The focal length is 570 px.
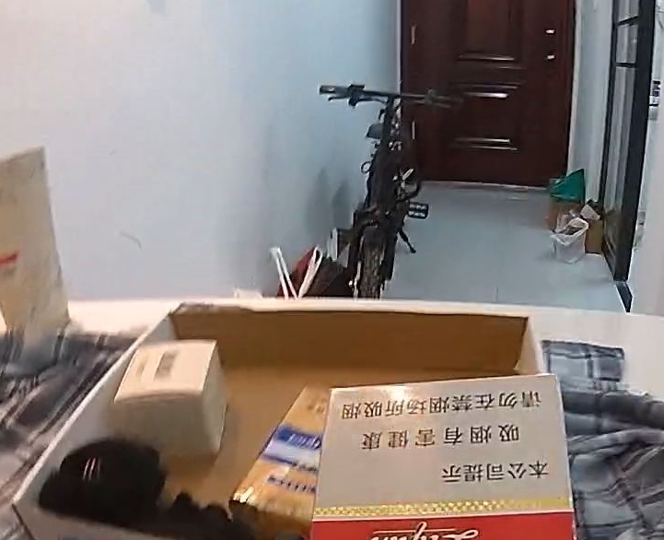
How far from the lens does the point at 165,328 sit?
36.3 cm

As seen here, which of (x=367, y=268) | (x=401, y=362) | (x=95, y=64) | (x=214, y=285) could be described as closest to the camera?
(x=401, y=362)

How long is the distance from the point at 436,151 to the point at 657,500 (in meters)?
3.961

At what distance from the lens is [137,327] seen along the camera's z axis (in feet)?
1.559

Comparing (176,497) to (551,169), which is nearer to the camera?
(176,497)

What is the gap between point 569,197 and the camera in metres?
3.029

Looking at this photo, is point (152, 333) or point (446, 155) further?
point (446, 155)

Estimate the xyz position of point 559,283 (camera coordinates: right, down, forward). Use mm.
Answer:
(980, 35, 2332)

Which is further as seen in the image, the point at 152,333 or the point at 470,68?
the point at 470,68

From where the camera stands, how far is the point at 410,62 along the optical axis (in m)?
3.864

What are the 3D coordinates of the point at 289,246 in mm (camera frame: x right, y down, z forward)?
(-166, -95, 2229)

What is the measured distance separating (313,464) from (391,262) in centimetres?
176.0

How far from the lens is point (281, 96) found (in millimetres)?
2052

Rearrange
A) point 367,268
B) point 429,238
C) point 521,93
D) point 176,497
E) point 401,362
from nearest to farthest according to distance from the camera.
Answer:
point 176,497 → point 401,362 → point 367,268 → point 429,238 → point 521,93

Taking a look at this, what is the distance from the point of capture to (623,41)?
235.3cm

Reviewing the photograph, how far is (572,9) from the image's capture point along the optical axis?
3.397 metres

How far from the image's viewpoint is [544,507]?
9.6 centimetres

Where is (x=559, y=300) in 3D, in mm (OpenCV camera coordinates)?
(920, 106, 2181)

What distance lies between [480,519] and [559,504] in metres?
0.016

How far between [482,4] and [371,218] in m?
2.511

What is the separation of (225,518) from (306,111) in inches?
88.02

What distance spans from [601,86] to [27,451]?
10.494ft

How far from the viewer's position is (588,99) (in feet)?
10.351
